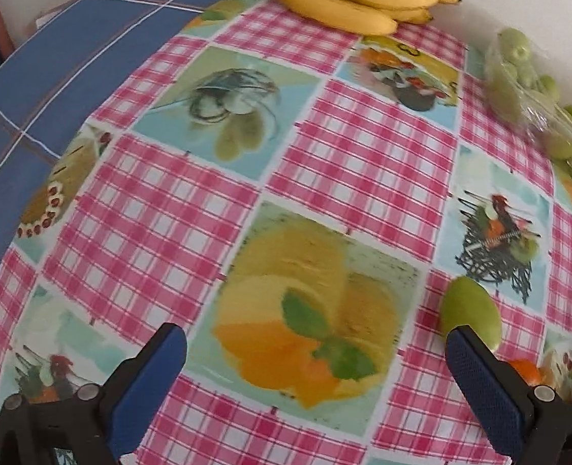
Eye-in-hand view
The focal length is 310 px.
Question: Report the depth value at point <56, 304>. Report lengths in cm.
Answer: approximately 16.7 centimetres

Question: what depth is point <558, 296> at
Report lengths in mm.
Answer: approximately 193 millimetres

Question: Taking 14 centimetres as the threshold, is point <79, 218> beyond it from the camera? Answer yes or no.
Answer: yes

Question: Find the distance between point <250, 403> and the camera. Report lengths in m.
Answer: approximately 0.159 metres

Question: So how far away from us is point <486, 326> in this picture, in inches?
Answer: approximately 5.8 inches

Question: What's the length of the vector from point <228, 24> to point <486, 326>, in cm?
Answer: approximately 35.2 centimetres

